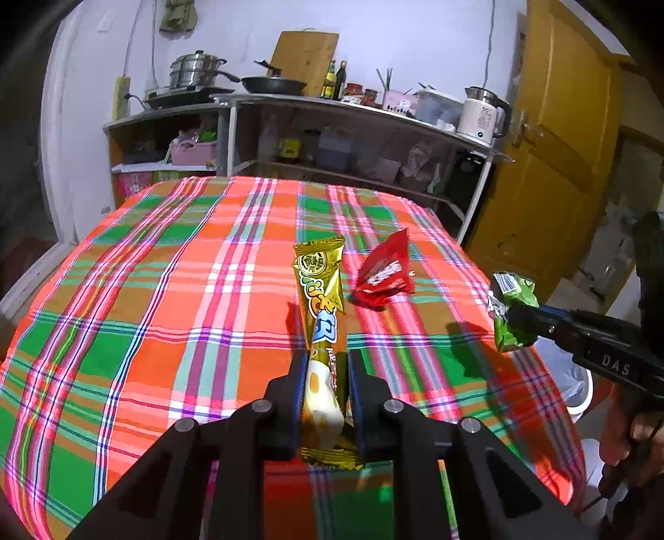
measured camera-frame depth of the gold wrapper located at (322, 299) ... 0.132 m
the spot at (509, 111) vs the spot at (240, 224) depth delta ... 0.309 m
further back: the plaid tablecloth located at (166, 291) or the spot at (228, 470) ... the plaid tablecloth located at (166, 291)
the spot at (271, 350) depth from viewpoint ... 0.180 m
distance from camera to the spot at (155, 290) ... 0.198 m
